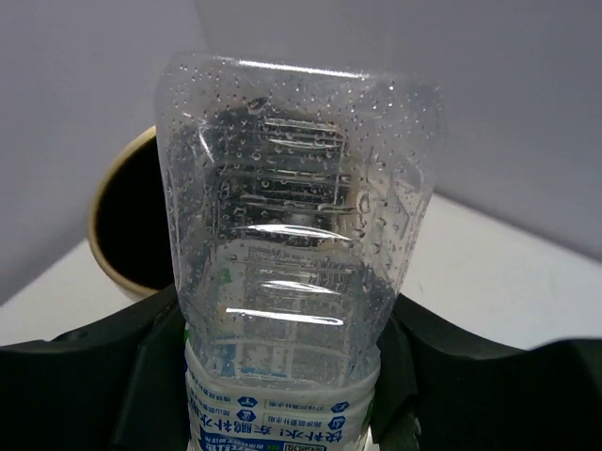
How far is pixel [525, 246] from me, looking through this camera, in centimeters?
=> 53.3
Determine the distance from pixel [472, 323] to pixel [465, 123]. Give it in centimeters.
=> 26.4
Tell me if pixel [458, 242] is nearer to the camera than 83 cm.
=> yep
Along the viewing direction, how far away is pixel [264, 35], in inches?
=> 23.8
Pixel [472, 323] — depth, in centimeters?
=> 47.3
